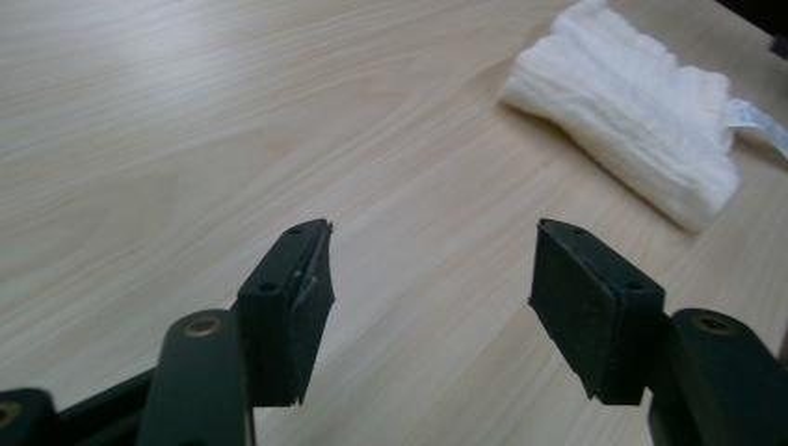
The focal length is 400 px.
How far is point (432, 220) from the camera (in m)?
0.202
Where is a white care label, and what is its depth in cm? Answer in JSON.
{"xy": [746, 116], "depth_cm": 28.4}
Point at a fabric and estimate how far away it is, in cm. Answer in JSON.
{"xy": [597, 78], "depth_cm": 24.7}
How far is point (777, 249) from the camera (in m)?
0.250
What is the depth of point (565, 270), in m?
0.086
